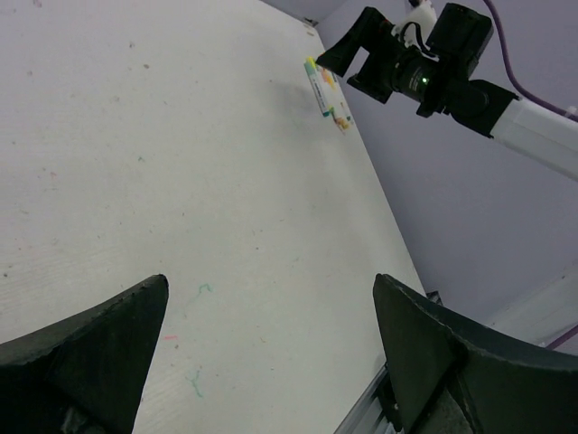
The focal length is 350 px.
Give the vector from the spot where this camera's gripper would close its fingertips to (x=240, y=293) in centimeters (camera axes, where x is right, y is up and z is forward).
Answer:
(-5.3, -5.9, 25.0)

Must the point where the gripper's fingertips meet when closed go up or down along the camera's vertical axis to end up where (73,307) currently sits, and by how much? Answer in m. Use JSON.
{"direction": "down", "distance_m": 0.043}

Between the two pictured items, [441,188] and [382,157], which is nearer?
[441,188]

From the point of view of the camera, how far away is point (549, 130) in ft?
1.349

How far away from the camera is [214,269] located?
1.253 feet

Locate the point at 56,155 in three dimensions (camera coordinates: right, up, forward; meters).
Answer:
(-0.202, 0.054, 0.296)

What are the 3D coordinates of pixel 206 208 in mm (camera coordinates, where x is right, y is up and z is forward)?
(-101, 13, 402)

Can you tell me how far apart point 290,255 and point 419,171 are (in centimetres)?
46.7

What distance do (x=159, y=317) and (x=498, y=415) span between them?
0.385ft

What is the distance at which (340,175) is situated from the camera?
685 mm

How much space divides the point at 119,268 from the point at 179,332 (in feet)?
0.262

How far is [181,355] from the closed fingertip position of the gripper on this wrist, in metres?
0.221

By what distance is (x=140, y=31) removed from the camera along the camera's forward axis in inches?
16.34

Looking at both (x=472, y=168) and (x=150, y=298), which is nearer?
(x=150, y=298)

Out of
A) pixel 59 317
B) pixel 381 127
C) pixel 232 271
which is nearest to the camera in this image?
pixel 59 317

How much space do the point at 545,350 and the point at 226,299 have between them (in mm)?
336

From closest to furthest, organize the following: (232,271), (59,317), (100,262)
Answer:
(59,317) < (100,262) < (232,271)

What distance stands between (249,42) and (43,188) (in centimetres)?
43.7

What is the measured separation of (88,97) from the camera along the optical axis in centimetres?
33.7

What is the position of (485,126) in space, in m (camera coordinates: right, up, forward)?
(0.242, 0.119, 0.442)

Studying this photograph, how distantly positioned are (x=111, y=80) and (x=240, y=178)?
0.180 m

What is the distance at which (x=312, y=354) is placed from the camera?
0.453 metres

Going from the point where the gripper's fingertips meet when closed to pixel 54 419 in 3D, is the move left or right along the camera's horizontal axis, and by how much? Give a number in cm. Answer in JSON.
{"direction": "left", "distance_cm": 4.4}

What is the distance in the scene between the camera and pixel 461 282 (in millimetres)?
801

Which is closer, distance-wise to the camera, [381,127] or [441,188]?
[441,188]

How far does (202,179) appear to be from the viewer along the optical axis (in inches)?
16.21

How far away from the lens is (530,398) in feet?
0.178
